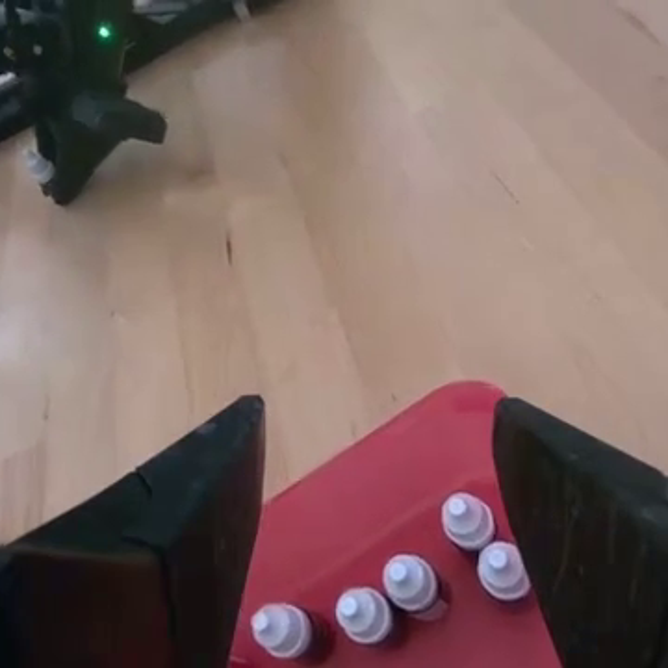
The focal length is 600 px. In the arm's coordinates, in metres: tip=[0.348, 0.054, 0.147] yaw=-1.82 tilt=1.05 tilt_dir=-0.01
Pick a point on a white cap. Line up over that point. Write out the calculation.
White cap: at (501, 566)
Going straight down, the gripper lands at: (497, 590)
Gap right in the picture ≈ 0.003 m
Gap up in the picture ≈ 0.005 m
Picture right, in the arm's axes = (cos(yaw), sin(yaw)) = (cos(-1.82), sin(-1.82)) = (-0.247, -0.969)
Picture up, in the arm's axes = (-sin(yaw), cos(yaw)) = (0.969, -0.247)
Move = gap right * picture right + gap up * picture up = 0.003 * (-0.247, -0.969) + 0.005 * (0.969, -0.247) = (0.004, -0.004) m
Goal = tip + move = (0.348, 0.054) + (0.004, -0.004) = (0.352, 0.050) m
Distance to move = sqrt(0.004^2 + (-0.004)^2) = 0.006 m
Lined up before moving (within 0.02 m)? 0.006 < 0.02, so yes
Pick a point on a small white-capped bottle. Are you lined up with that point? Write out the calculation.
Small white-capped bottle: at (411, 578)
Going straight down, the gripper lands at: (497, 590)
Gap right in the picture ≈ -0.027 m
Gap up in the picture ≈ 0.004 m
Picture right, in the arm's axes = (cos(yaw), sin(yaw)) = (cos(-1.82), sin(-1.82)) = (-0.247, -0.969)
Picture up, in the arm's axes = (-sin(yaw), cos(yaw)) = (0.969, -0.247)
Move = gap right * picture right + gap up * picture up = -0.027 * (-0.247, -0.969) + 0.004 * (0.969, -0.247) = (0.011, 0.025) m
Goal = tip + move = (0.348, 0.054) + (0.011, 0.025) = (0.359, 0.079) m
Distance to move = sqrt(0.011^2 + 0.025^2) = 0.027 m
Lined up (within 0.02 m)? 0.027 >= 0.02, so no
